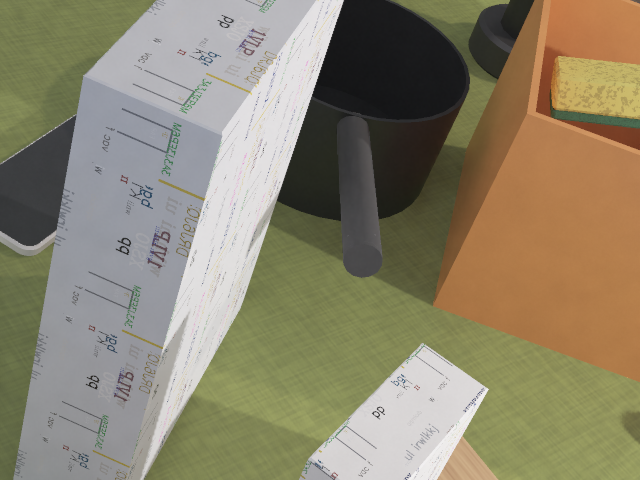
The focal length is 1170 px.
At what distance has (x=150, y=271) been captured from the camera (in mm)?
482

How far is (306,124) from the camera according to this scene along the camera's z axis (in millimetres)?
796

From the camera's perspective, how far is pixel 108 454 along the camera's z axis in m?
0.562

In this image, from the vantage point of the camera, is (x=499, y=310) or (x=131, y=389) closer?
(x=131, y=389)

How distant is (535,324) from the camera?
0.800 meters

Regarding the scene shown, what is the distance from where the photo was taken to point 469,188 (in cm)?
84.6

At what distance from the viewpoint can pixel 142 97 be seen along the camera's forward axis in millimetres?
432

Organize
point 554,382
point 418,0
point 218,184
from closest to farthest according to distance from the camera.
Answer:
point 218,184 < point 554,382 < point 418,0

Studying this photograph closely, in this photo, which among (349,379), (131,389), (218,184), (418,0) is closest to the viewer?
(218,184)

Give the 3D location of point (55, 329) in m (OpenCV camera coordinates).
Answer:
(-0.118, 0.040, 0.521)

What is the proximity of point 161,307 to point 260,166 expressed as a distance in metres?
0.104

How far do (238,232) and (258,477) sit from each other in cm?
15.8

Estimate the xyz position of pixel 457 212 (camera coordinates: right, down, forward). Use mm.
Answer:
(102, -20, 865)

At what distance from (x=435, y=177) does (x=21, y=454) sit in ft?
1.452

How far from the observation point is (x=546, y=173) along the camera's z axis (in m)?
0.723

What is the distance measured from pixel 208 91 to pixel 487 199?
0.335 m

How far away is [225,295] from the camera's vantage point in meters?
0.648

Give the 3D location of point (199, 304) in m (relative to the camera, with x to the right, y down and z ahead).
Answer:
(-0.058, 0.031, 0.561)

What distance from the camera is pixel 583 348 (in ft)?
2.637

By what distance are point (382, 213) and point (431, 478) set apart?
1.129 feet

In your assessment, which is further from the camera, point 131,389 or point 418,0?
point 418,0

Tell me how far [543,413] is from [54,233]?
0.338 metres
